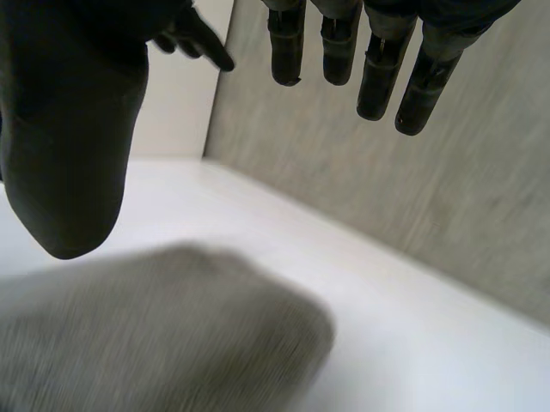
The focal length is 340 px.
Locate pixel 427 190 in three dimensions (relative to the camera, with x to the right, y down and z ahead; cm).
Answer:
(26.9, -2.1, 58.4)

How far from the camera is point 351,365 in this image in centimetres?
33.1

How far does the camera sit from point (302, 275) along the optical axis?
0.467m

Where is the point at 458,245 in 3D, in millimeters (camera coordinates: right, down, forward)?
(311, 70, 561)

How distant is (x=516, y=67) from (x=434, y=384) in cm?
45.4

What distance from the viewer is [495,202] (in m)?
0.522

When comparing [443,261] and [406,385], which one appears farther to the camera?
[443,261]

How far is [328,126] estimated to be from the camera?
0.691m

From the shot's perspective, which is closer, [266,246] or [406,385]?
[406,385]

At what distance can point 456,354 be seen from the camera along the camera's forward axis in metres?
0.387

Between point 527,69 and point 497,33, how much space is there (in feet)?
0.228

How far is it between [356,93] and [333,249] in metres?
0.304

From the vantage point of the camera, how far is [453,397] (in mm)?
321

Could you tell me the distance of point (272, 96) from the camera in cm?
77.3

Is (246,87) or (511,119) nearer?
(511,119)

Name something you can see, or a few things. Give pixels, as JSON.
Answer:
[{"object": "towel", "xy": [146, 336]}]

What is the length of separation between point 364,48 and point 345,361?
541 millimetres

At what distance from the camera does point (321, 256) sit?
0.538 metres
